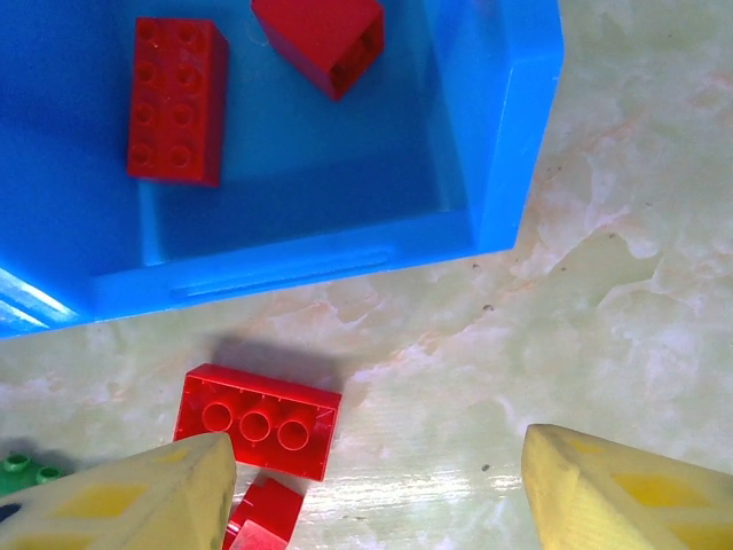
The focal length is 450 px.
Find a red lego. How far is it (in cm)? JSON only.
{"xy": [181, 54], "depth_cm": 17.6}
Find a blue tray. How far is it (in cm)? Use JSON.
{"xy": [408, 172], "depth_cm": 19.3}
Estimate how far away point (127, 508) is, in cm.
6.4
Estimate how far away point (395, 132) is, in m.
0.193
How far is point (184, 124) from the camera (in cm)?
17.7
